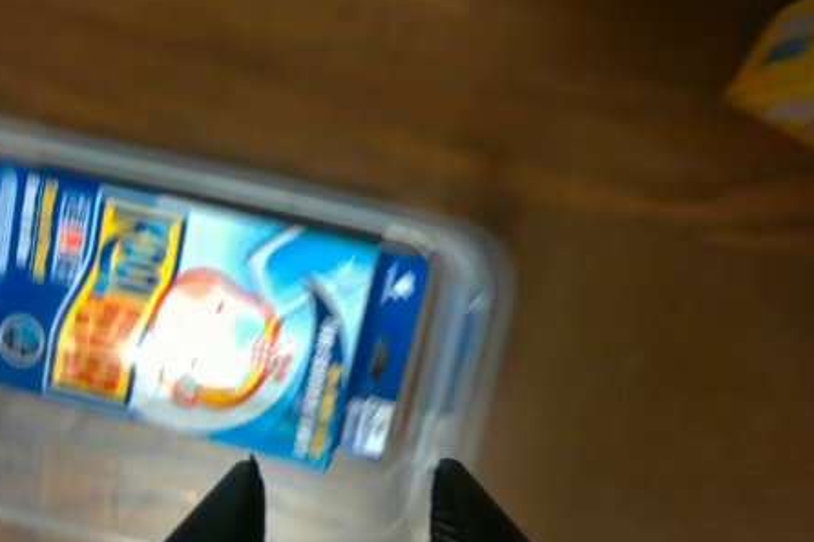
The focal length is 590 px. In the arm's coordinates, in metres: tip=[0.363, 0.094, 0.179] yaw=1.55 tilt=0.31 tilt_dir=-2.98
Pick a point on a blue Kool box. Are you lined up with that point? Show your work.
Blue Kool box: pixel (196, 316)
Going straight down, the gripper lands at: (370, 325)
Error right in the image ≈ -0.075 m
Error up in the image ≈ 0.003 m
Image right, in the arm's axes = (cos(yaw), sin(yaw)) = (cos(1.55), sin(1.55)) = (0.021, 1.000)
Image up, in the arm's axes = (-sin(yaw), cos(yaw)) = (-1.000, 0.021)
Move = error right × image right + error up × image up = -0.075 × (0.021, 1.000) + 0.003 × (-1.000, 0.021) = (-0.005, -0.075) m
Target = tip + move = (0.363, 0.094) + (-0.005, -0.075) = (0.358, 0.019) m
Distance to move = √((-0.005)² + (-0.075)²) = 0.075 m
Lined up (within 0.02 m)? 0.075 ≥ 0.02, so no
